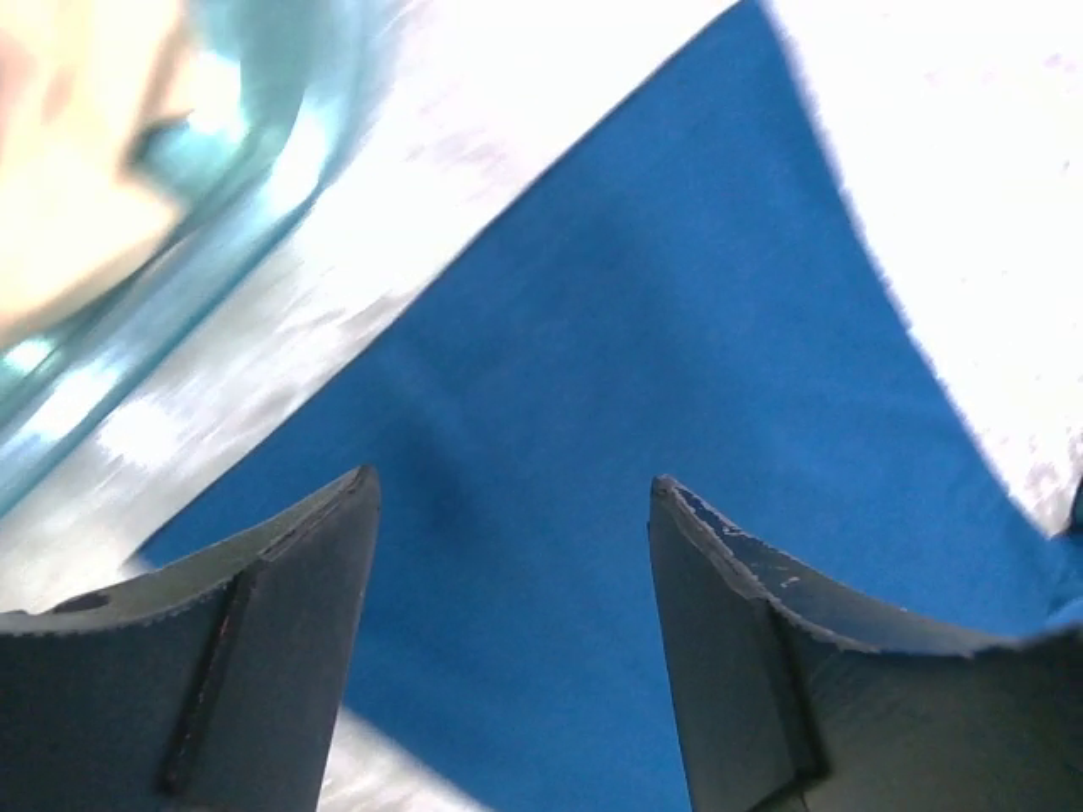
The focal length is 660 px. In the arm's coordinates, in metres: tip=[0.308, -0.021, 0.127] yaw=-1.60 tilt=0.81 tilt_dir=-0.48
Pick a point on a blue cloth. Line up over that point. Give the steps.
Blue cloth: pixel (674, 312)
Where the gripper would land: (401, 408)
Error right in the image ≈ 0.117 m
Error up in the image ≈ 0.036 m
Image right, in the arm's axes = (cos(yaw), sin(yaw)) = (cos(-1.60), sin(-1.60)) = (-0.029, -1.000)
Image up, in the arm's axes = (-sin(yaw), cos(yaw)) = (1.000, -0.029)
Move = error right × image right + error up × image up = 0.117 × (-0.029, -1.000) + 0.036 × (1.000, -0.029) = (0.033, -0.118) m
New position = tip + move = (0.308, -0.021) + (0.033, -0.118) = (0.341, -0.139) m
Length of the move = √(0.033² + (-0.118)²) = 0.123 m
Lined up before moving (within 0.02 m)? 0.123 ≥ 0.02, so no
